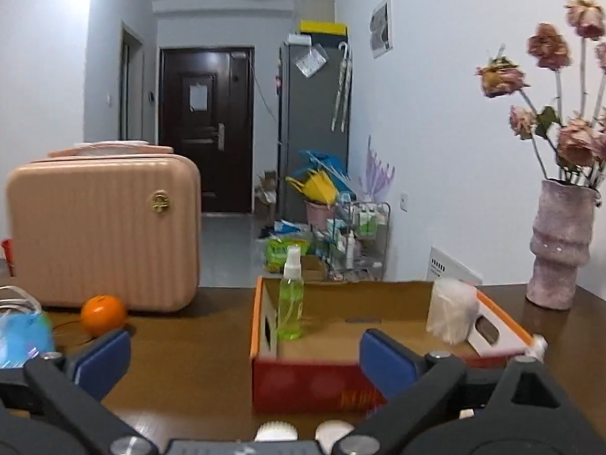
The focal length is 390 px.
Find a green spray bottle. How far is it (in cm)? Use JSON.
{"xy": [291, 301], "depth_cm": 51.7}
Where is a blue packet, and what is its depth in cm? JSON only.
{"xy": [6, 340], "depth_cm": 35.3}
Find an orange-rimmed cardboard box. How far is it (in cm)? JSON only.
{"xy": [354, 322], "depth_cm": 57.0}
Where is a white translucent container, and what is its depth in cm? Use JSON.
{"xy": [453, 309], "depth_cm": 48.0}
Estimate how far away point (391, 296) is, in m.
0.561
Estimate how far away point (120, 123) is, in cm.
353.3
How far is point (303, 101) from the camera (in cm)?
296.5
